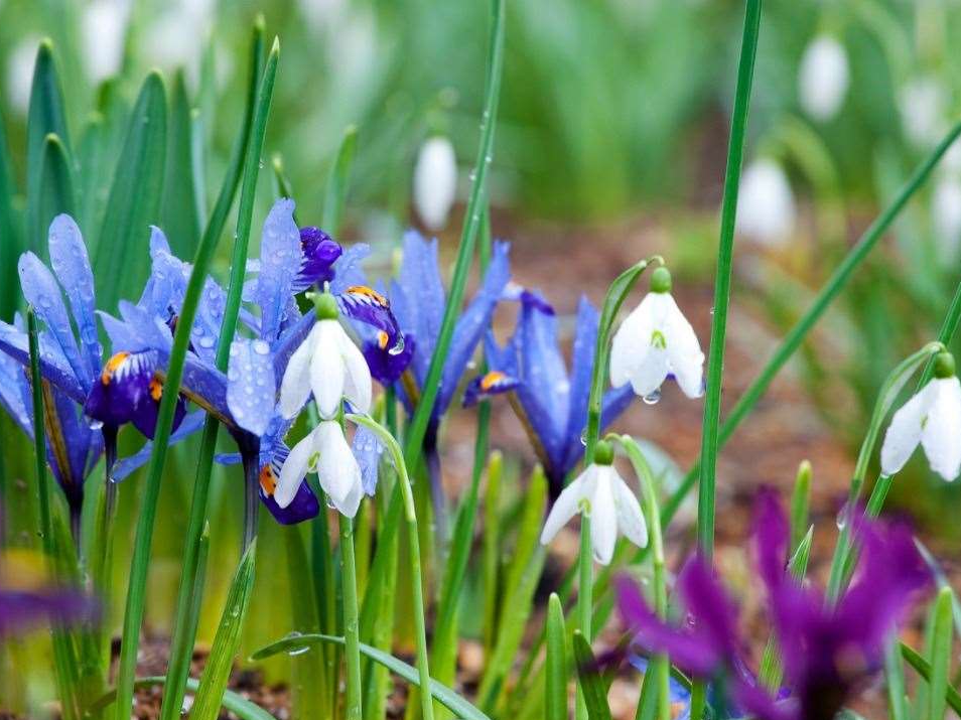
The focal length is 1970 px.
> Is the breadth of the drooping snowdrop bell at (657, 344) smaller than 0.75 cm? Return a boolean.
False
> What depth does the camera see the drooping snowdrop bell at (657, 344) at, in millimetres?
389 mm.
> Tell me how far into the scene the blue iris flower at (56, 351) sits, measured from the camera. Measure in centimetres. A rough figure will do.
40 cm.
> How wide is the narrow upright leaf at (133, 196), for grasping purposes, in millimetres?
13 mm.
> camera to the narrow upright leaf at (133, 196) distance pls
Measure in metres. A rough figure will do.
0.48 m.
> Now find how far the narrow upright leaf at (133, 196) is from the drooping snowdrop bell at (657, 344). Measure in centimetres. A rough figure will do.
15 cm.
